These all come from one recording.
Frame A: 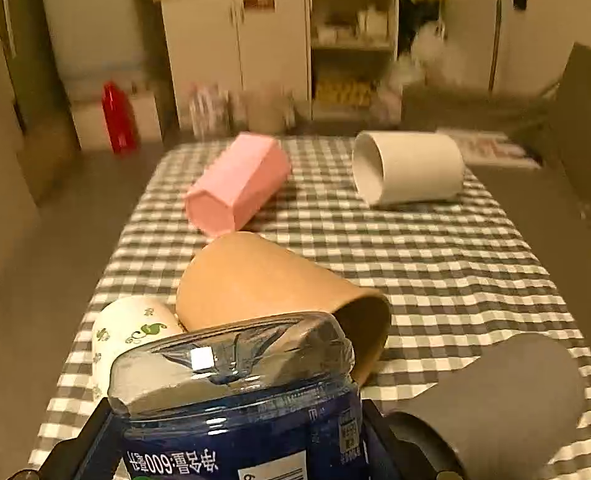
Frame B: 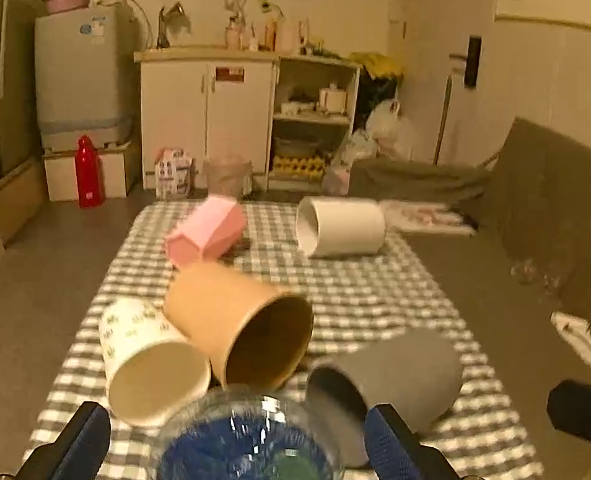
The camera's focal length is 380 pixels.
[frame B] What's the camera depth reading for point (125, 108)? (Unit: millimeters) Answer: 1816
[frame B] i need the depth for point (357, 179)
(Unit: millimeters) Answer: 1297
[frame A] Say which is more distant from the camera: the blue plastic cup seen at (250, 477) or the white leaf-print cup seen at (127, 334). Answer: white leaf-print cup
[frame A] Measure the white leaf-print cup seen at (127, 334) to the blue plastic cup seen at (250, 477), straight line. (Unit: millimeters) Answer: 119
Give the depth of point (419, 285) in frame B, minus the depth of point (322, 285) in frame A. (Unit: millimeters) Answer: 285
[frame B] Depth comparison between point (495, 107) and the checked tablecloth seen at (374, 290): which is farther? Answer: point (495, 107)
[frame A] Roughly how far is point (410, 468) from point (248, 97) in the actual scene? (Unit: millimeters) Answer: 1796
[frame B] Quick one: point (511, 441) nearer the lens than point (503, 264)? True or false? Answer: True.
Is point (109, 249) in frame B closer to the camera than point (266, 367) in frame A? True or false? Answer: False.
